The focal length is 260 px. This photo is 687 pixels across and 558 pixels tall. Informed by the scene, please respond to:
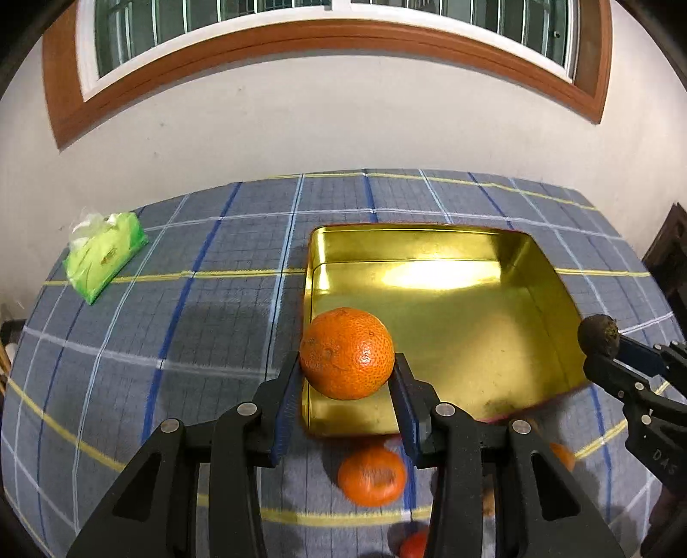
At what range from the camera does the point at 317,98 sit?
415 mm

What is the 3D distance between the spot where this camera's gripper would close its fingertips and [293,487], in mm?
103

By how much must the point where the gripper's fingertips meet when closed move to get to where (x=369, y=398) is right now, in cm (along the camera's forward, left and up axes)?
(5.1, -1.9, -4.4)

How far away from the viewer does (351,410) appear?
0.574 ft

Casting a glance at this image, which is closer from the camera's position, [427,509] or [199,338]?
[427,509]

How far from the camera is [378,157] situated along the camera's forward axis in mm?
524

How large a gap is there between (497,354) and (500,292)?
0.253 feet

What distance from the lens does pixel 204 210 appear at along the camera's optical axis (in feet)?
1.147

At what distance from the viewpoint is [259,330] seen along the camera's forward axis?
8.68 inches

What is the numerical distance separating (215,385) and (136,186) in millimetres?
605

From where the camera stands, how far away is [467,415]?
0.230 ft

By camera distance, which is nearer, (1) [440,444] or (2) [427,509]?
(1) [440,444]

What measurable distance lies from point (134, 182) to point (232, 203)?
0.392 m

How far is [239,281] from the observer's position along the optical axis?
0.257 metres

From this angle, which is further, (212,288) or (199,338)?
(212,288)

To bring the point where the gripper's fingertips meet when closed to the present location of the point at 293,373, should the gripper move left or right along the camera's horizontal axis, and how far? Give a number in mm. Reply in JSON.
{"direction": "left", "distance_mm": 20}

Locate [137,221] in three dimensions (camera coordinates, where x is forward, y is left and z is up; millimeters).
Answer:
(278, 292, 98)

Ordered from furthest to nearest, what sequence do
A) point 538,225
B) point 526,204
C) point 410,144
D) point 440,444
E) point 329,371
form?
point 410,144, point 526,204, point 538,225, point 329,371, point 440,444

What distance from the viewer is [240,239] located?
301 mm

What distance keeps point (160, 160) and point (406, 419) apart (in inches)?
26.28

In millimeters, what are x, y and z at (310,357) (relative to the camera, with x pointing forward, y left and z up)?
(103, 14, -27)

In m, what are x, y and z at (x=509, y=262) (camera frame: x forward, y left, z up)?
(0.265, -0.194, 0.034)

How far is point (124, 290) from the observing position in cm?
25.0

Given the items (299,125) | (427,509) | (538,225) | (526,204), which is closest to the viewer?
(427,509)

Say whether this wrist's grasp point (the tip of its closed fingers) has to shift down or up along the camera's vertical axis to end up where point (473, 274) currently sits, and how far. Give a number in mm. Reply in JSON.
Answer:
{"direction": "up", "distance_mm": 52}

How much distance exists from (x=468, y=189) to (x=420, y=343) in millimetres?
319

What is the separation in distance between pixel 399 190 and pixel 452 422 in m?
0.365
